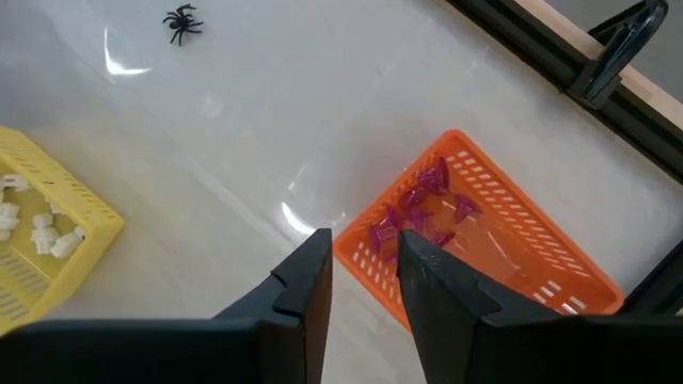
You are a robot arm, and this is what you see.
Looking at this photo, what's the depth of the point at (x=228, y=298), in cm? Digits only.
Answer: 29
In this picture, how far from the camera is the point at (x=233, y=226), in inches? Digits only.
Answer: 11
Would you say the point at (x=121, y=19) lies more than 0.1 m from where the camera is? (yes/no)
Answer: Yes.
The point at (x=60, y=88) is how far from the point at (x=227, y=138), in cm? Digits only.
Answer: 16
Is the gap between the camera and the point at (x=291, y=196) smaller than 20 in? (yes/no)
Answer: Yes.
